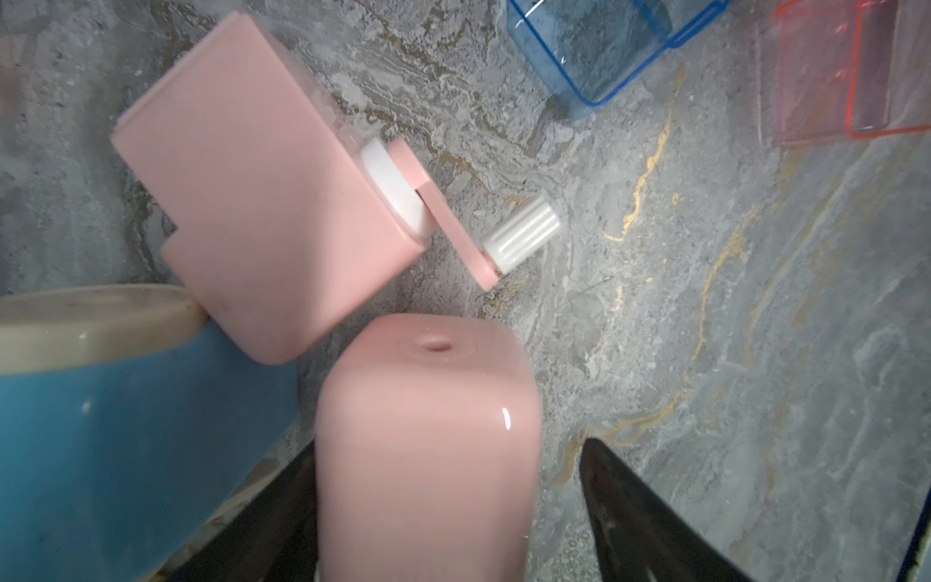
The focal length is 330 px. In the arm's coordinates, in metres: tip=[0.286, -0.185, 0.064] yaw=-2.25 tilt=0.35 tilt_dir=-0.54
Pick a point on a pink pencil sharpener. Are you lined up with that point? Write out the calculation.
Pink pencil sharpener: at (427, 428)
Going straight down, the gripper lands at: (459, 459)
Gap right in the picture ≈ -0.005 m
Gap up in the picture ≈ 0.023 m
Picture right, in the arm's axes = (cos(yaw), sin(yaw)) = (cos(-2.25), sin(-2.25)) = (-0.628, -0.778)
Picture up, in the arm's axes = (-sin(yaw), cos(yaw)) = (0.778, -0.628)
Move = gap right × picture right + gap up × picture up = -0.005 × (-0.628, -0.778) + 0.023 × (0.778, -0.628) = (0.021, -0.011) m
New position = tip + move = (0.286, -0.185) + (0.021, -0.011) = (0.307, -0.196) m
Length of the move = √(0.021² + (-0.011)²) = 0.024 m
Lined up (within 0.02 m)? 0.024 ≥ 0.02, so no
